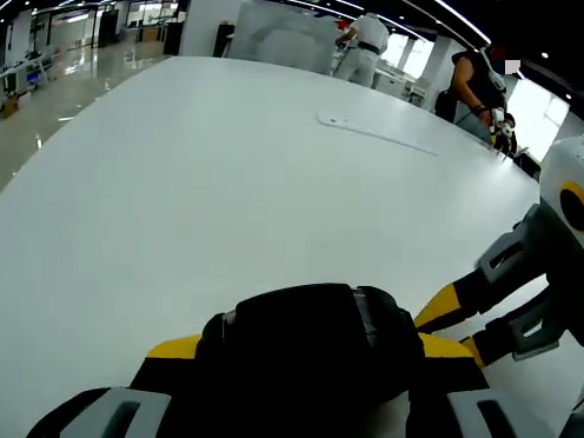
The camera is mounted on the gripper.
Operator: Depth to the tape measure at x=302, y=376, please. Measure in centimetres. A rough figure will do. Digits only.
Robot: 6
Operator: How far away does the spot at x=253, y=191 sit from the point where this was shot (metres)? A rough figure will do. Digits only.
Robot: 0.24
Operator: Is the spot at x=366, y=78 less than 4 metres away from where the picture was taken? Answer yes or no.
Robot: Yes.
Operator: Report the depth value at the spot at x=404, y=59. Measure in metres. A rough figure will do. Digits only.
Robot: 5.02
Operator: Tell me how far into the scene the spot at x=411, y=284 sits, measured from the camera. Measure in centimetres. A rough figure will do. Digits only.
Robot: 20
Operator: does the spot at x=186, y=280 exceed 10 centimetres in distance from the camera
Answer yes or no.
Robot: Yes.
